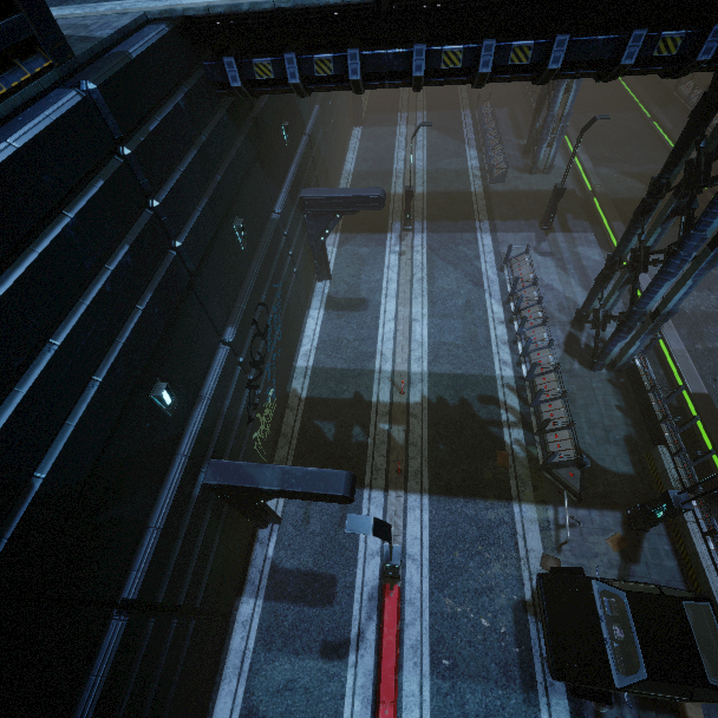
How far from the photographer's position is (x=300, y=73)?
8058 millimetres

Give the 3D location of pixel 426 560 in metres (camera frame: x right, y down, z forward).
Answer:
(2.13, 6.35, 12.12)

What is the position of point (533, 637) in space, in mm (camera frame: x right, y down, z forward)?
(4877, 7794, 10864)

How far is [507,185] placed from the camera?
2377 centimetres

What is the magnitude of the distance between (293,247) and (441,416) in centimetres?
906

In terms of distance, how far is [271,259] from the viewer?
1289 centimetres

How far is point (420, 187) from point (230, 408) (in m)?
20.3

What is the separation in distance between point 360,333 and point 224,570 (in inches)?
420

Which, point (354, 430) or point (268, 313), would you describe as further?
point (354, 430)

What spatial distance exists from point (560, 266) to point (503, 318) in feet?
15.8

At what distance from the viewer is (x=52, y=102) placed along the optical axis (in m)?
4.93

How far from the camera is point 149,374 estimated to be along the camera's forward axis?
23.8ft

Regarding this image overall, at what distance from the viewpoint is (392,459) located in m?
14.0

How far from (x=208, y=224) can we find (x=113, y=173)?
115 inches

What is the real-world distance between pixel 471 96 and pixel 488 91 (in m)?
1.64

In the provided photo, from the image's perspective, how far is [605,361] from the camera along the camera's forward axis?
15074mm

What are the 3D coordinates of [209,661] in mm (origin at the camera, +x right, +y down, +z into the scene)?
(-4050, 8179, 10305)

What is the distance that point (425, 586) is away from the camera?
1172 centimetres

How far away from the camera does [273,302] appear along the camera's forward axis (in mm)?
13560

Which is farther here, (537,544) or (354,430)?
(354,430)

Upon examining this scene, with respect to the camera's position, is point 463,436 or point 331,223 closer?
point 463,436

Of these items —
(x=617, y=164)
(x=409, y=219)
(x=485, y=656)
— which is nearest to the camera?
(x=485, y=656)

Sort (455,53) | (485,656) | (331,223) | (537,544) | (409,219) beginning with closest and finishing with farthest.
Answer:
(455,53), (485,656), (537,544), (331,223), (409,219)
